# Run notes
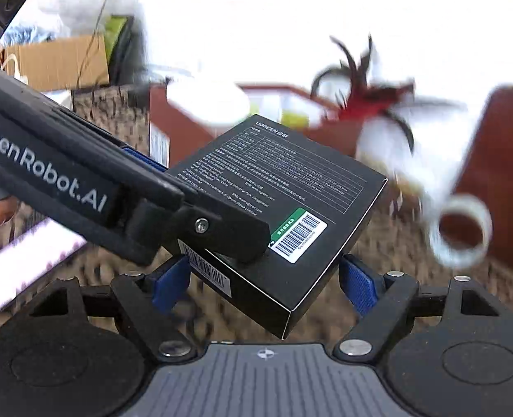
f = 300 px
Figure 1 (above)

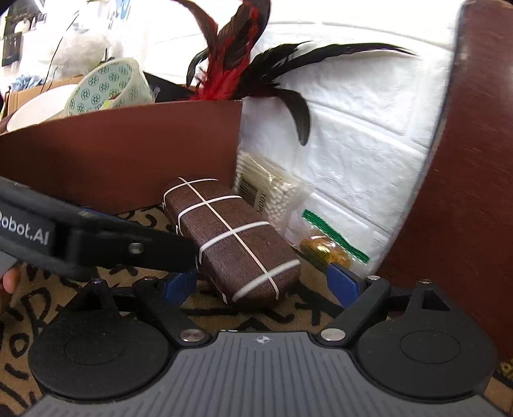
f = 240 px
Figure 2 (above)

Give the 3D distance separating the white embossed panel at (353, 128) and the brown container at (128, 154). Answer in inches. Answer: 7.9 inches
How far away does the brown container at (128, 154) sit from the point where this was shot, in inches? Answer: 7.4 inches
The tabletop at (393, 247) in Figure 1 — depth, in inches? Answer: 14.5 inches
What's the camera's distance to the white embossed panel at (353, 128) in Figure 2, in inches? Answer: 7.4 inches
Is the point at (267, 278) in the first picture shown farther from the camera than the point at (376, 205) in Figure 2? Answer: No
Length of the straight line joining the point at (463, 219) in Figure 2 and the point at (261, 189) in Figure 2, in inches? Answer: 7.6 inches
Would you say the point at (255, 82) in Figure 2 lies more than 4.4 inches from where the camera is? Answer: Yes
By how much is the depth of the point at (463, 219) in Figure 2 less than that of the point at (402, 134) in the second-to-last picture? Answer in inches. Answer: 12.7 inches
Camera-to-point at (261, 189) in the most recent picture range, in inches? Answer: 9.9 inches
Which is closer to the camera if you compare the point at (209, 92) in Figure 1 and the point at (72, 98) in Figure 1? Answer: The point at (209, 92) in Figure 1
